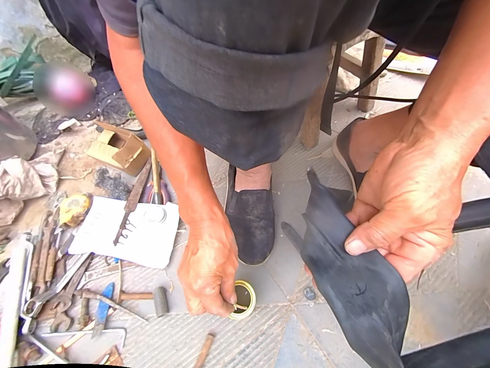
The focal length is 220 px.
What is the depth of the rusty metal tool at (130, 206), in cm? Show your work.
Opposite edges: (150, 159), (113, 245)
Actual size across the view ≈ 21.0 cm
Apparent size = √((150 - 113)² + (245 - 159)²) = 94 px
Depth = focal length × actual size / apparent size = 220 × 21.0 / 94 = 49.1 cm
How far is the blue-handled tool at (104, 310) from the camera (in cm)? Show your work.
Opposite edges: (109, 283), (95, 337)
Actual size across the view ≈ 9.9 cm
Apparent size = √((109 - 95)² + (337 - 283)²) = 56 px
Depth = focal length × actual size / apparent size = 220 × 9.9 / 56 = 38.9 cm
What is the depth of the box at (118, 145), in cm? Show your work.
Opposite edges: (96, 138), (147, 161)
Actual size across the view ≈ 14.0 cm
Apparent size = √((147 - 96)² + (161 - 138)²) = 56 px
Depth = focal length × actual size / apparent size = 220 × 14.0 / 56 = 55.0 cm
